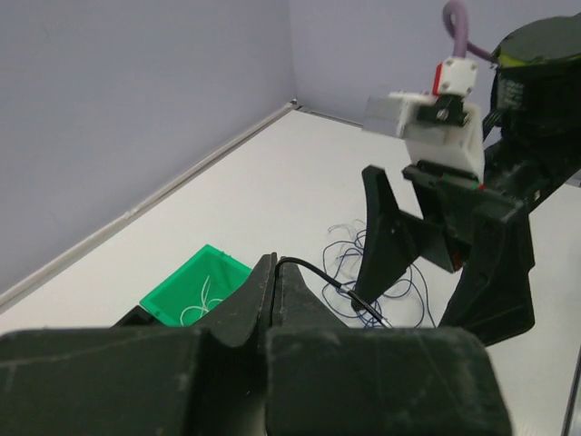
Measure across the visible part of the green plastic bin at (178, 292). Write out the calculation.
Physical span ≈ 11.9 cm
Edge pixels: (159, 320), (231, 258)
Span in the image = √((231 − 159)² + (320 − 258)²) = 95 px
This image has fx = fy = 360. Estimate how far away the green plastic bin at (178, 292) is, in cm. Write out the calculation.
Distance from the camera = focal length × physical span ÷ span in the image = 360 × 11.9 ÷ 95 = 45.1 cm
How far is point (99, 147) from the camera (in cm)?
61.5
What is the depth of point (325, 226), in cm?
61.5
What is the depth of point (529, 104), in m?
0.225
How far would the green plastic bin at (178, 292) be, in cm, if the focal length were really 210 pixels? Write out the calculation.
Distance from the camera = focal length × physical span ÷ span in the image = 210 × 11.9 ÷ 95 = 26.3 cm
